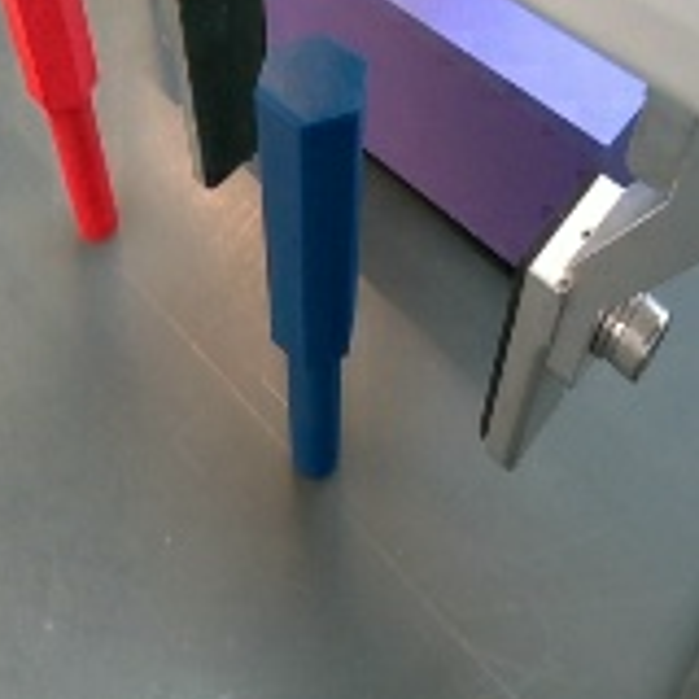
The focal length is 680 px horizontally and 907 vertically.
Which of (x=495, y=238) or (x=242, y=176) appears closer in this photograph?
(x=495, y=238)

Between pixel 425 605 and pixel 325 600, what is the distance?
0.091 feet

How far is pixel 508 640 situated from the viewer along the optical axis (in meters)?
0.183

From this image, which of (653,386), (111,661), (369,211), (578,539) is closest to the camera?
(111,661)

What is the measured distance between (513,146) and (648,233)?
0.127 metres

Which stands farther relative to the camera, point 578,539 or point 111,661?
point 578,539

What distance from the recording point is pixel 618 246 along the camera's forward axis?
102mm

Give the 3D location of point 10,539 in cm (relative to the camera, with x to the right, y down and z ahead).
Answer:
(-9.9, 4.1, 19.1)

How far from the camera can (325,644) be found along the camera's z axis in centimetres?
18.0

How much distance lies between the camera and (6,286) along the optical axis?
23.8cm

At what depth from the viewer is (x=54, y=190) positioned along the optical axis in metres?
0.263

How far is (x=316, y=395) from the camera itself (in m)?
0.179

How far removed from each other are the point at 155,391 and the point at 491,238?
0.402ft

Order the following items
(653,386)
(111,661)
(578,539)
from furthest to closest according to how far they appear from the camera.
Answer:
1. (653,386)
2. (578,539)
3. (111,661)

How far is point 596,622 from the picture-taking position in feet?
0.612

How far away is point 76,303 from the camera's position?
9.26 inches

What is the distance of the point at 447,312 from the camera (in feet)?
0.785

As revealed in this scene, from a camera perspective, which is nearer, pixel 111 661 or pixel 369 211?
pixel 111 661

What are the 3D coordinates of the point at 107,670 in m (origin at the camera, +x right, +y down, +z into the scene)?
(-0.064, 0.064, 0.174)

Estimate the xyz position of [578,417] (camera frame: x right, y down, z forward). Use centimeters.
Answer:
(7.3, 1.6, 22.0)

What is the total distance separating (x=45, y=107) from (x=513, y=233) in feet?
0.507

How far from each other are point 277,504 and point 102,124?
0.512 ft

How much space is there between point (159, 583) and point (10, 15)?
13.1 centimetres
